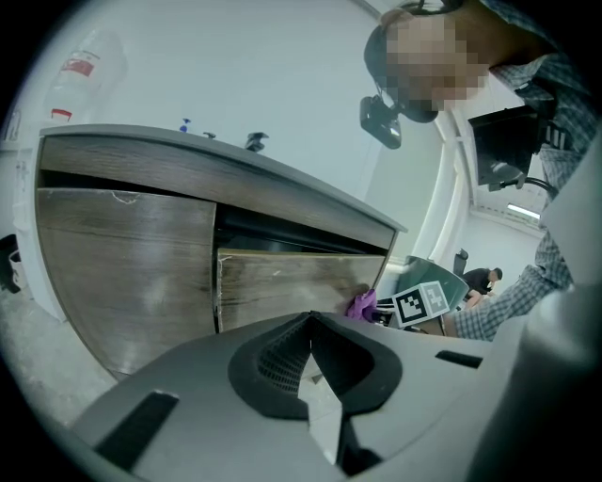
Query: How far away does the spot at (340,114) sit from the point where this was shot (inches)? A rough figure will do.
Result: 24 inches.
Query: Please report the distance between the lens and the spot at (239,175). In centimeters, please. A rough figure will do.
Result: 15 centimeters.
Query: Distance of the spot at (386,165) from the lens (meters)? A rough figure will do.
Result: 0.94 meters.
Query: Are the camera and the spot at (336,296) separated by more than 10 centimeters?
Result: Yes.
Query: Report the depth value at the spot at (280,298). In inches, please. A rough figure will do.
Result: 8 inches.
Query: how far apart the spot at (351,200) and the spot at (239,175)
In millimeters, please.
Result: 170 millimeters.
